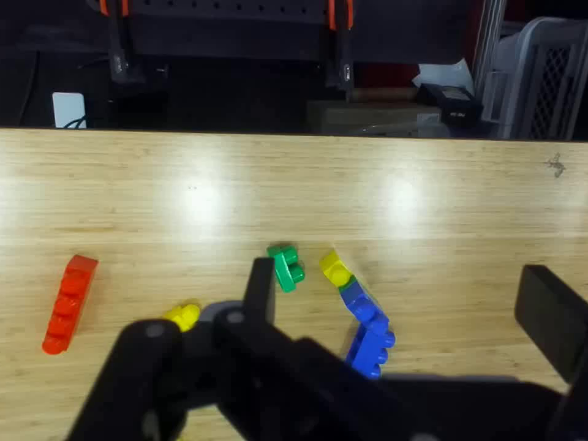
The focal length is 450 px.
So is the building blocks located at (367, 351) further from the camera than 50 cm, would you say?
a: Yes
b: No
-> a
Determine the distance from the table located at (478, 215) to the building blocks located at (367, 351).
a: 16 cm
b: 28 cm
-> b
Depth to the spot at (261, 223), please.
a: 65 cm
b: 98 cm
c: 149 cm
d: 43 cm
-> a
What's farther from the viewpoint: the spot at (94, 178) or the table located at (478, 215)?
a: the table located at (478, 215)
b: the spot at (94, 178)
-> a
For this image, determine the depth of the spot at (365, 147).
a: 264 cm
b: 129 cm
c: 539 cm
d: 63 cm
-> d
Of the spot at (32, 280) and the spot at (246, 312), which has the smaller depth?
a: the spot at (32, 280)
b: the spot at (246, 312)
-> b
From where the camera sits, does the spot at (301, 362) lie nearer than the spot at (458, 269)?
a: Yes
b: No
-> a
